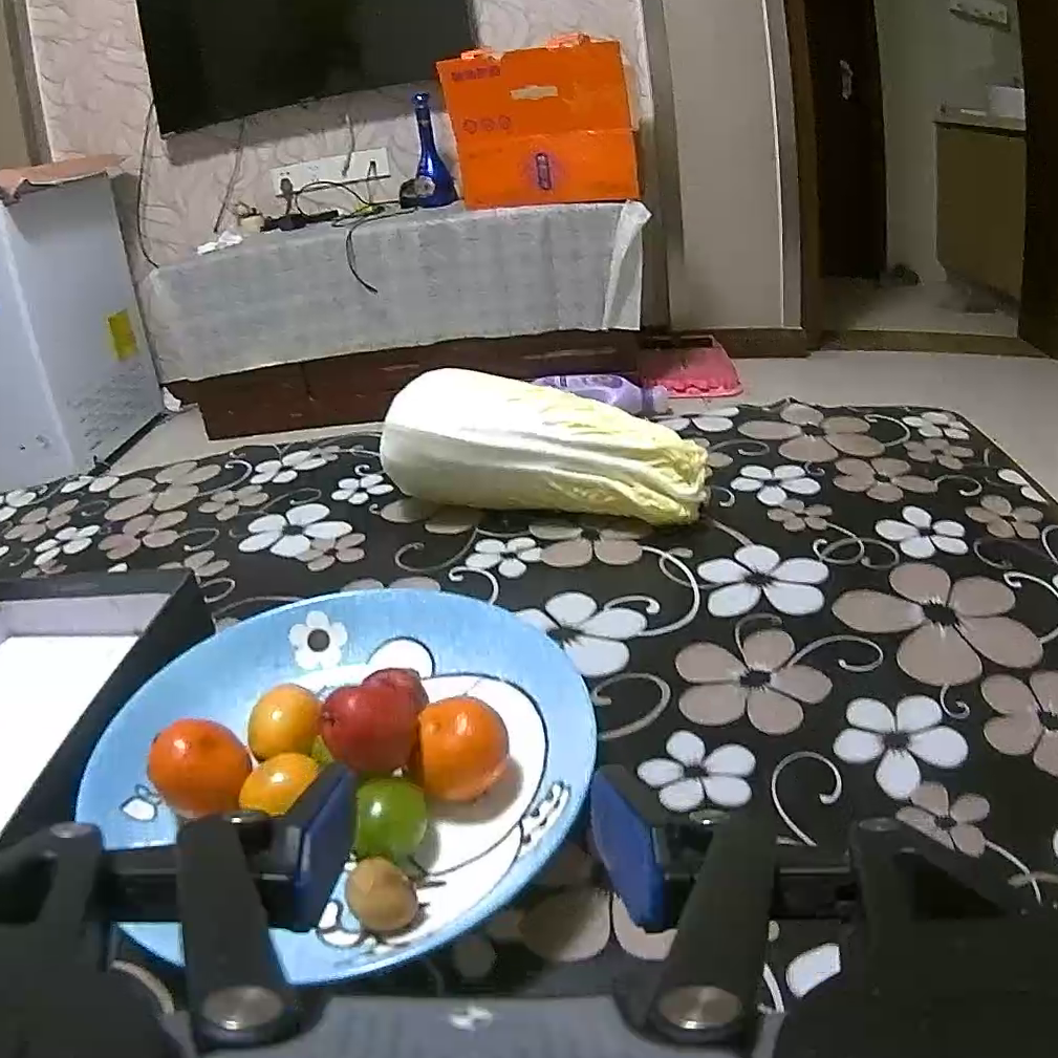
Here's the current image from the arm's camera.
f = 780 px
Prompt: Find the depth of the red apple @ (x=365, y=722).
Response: 10.6in

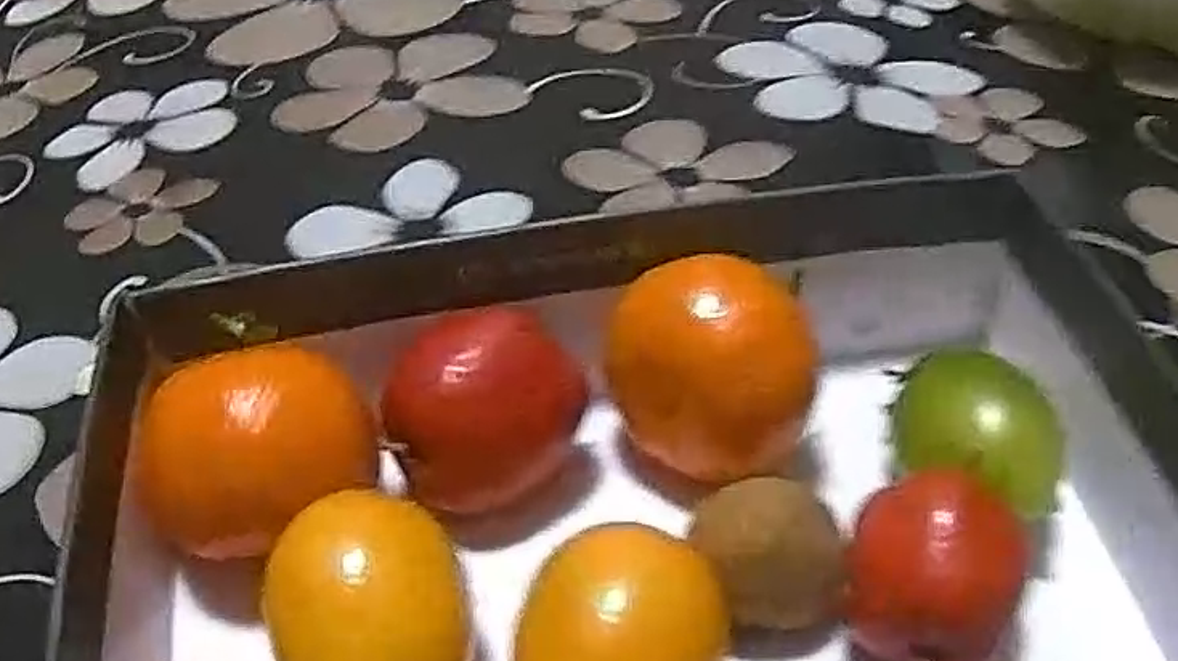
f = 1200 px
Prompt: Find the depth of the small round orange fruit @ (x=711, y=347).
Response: 7.9in

